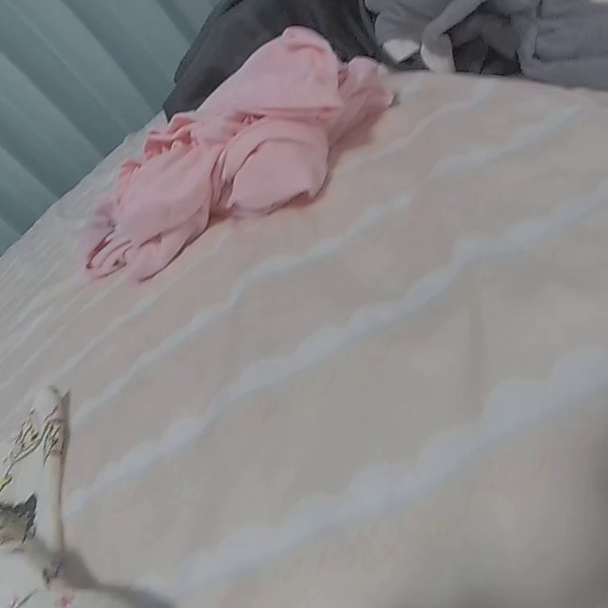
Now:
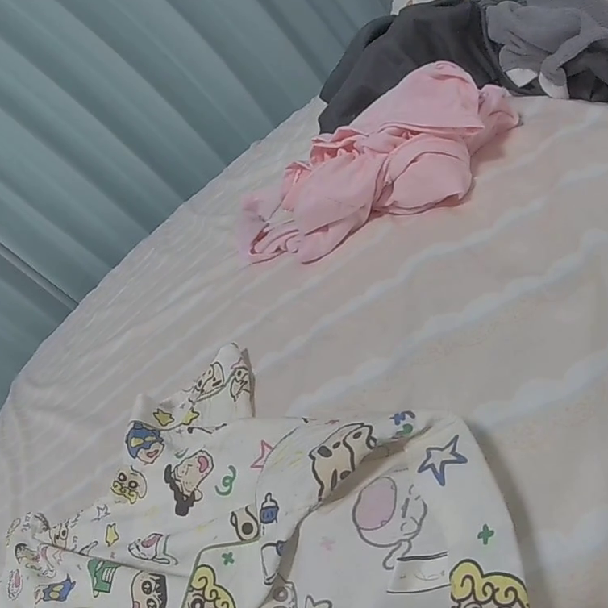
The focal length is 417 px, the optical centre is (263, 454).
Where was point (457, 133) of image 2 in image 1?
[311, 115]
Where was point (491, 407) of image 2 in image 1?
[315, 504]
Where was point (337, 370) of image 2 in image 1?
[146, 431]
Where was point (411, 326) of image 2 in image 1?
[231, 373]
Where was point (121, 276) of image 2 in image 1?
out of view
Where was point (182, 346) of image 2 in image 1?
[16, 381]
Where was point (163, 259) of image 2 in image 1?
[23, 269]
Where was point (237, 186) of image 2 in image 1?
[102, 185]
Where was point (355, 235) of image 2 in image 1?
[192, 246]
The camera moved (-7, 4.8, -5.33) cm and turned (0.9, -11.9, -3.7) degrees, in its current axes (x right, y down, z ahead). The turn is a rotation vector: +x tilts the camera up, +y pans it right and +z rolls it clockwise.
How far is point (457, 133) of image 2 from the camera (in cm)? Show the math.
In image 1: (311, 115)
Lens distortion: too large to triangulate
Depth ≈ 28.0 cm
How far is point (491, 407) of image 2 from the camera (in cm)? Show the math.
In image 1: (315, 504)
Lens distortion: too large to triangulate
Depth ≈ 20.3 cm
